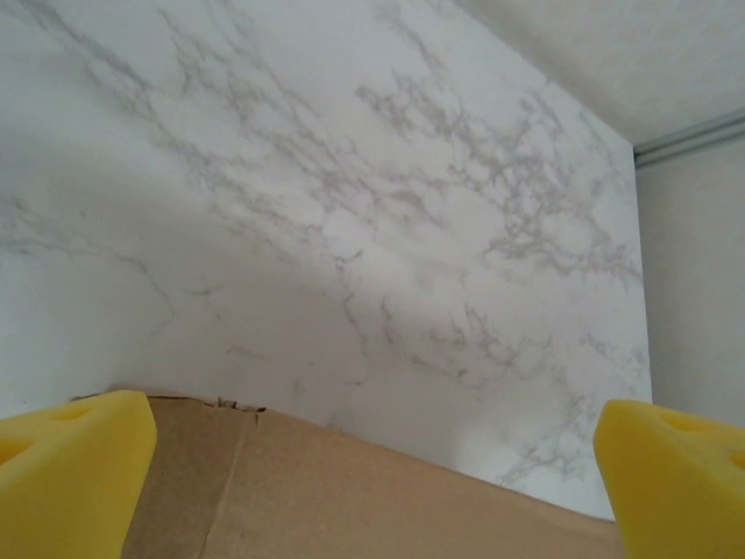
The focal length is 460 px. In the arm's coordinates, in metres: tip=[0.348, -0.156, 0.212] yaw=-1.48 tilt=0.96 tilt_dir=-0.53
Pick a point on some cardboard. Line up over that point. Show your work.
Cardboard: at (260, 483)
Where the gripper would land: (139, 389)
Offset right in the picture ≈ 0.073 m
Offset up in the picture ≈ -0.056 m
Picture right, in the arm's axes = (cos(yaw), sin(yaw)) = (cos(-1.48), sin(-1.48)) = (0.091, -0.996)
Picture up, in the arm's axes = (-sin(yaw), cos(yaw)) = (0.996, 0.091)
Move = offset right × picture right + offset up × picture up = 0.073 × (0.091, -0.996) + (-0.056) × (0.996, 0.091) = (-0.049, -0.078) m
Target = tip + move = (0.348, -0.156) + (-0.049, -0.078) = (0.299, -0.234) m
Distance to move = √((-0.049)² + (-0.078)²) = 0.092 m
Lined up already (within 0.02 m)? 0.092 ≥ 0.02, so no
